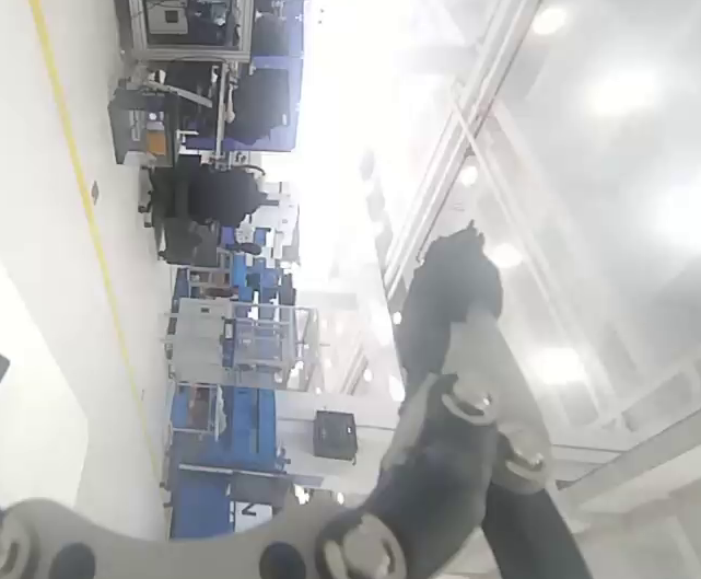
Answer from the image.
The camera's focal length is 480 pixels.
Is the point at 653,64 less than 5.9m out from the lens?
Yes.
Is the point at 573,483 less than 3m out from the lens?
No.
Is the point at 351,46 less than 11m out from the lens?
Yes.
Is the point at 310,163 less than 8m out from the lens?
Yes.
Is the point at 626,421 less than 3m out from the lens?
No.
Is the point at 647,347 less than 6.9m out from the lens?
Yes.
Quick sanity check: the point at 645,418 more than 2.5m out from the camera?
Yes.
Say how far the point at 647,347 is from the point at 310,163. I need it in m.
3.72m.
